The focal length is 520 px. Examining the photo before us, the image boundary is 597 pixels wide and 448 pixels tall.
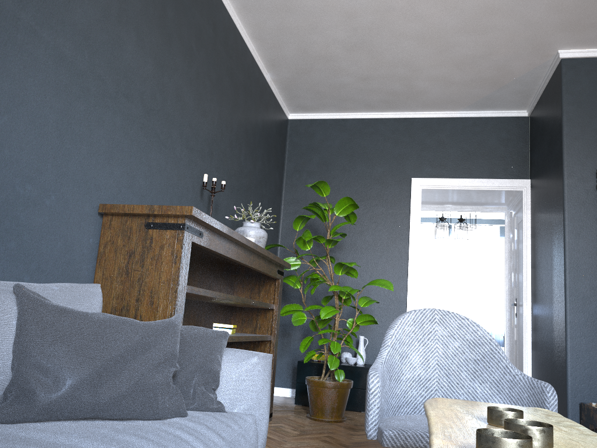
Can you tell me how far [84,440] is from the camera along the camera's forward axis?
114cm

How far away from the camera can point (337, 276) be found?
5.30 meters

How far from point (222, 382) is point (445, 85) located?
12.9 ft

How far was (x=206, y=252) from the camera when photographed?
340 cm

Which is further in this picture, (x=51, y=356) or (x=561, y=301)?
(x=561, y=301)

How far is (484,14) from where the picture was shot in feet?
12.2

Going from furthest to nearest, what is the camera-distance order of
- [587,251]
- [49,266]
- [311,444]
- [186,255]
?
[587,251] > [311,444] > [186,255] > [49,266]

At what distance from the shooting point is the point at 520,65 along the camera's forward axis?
4.36 m

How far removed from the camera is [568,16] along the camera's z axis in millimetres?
3665

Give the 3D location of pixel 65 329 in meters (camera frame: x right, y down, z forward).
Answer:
(-0.60, 0.25, 1.34)

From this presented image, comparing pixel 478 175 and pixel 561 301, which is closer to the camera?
pixel 561 301

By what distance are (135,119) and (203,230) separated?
2.30 ft

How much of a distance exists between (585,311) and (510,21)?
217 cm

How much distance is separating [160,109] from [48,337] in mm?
1841

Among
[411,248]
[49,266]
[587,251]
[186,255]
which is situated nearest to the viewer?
[49,266]

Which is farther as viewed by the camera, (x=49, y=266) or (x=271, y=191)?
(x=271, y=191)

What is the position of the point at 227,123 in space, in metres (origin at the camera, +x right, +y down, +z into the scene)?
(-0.53, -0.82, 3.90)

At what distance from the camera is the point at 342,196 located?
5.45 meters

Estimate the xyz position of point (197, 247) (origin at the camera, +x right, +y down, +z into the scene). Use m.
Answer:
(-0.62, 0.10, 3.21)

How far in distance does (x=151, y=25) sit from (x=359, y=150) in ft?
10.3

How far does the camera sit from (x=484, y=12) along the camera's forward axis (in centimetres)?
370

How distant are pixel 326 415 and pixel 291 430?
0.47m

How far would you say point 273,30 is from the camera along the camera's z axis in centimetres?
412
